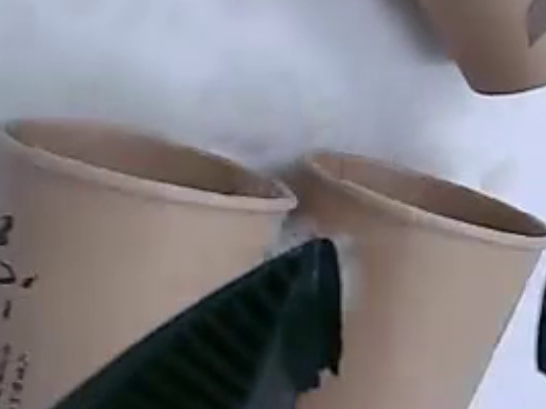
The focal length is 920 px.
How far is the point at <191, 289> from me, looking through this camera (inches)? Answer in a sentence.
The camera depth at the point at <191, 289> is 8.7 inches.
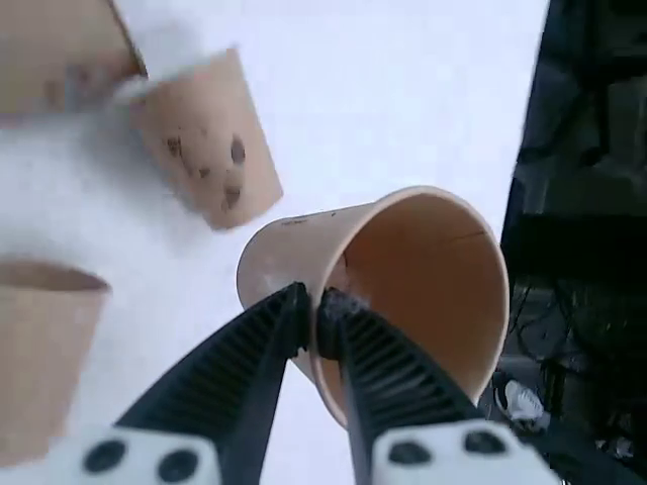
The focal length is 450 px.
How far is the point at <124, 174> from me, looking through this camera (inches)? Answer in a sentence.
The camera depth at the point at <124, 174> is 11.2 inches.
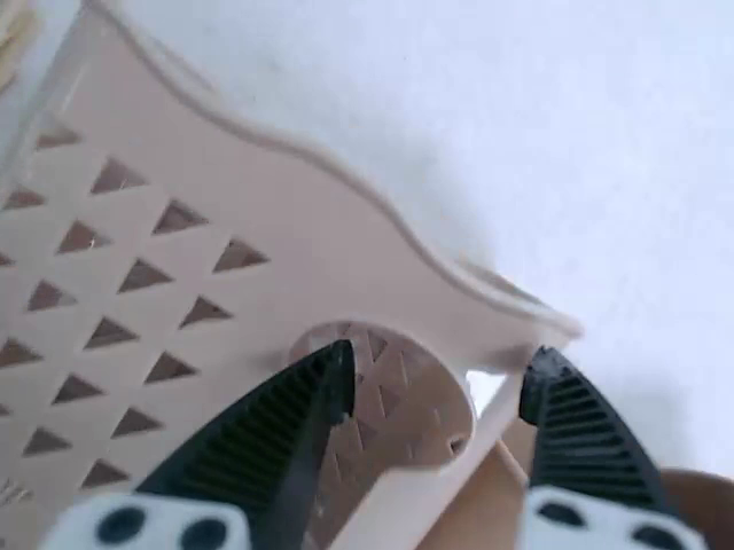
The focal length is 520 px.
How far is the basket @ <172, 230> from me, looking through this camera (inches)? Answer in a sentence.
The camera depth at the basket @ <172, 230> is 5.1 inches.
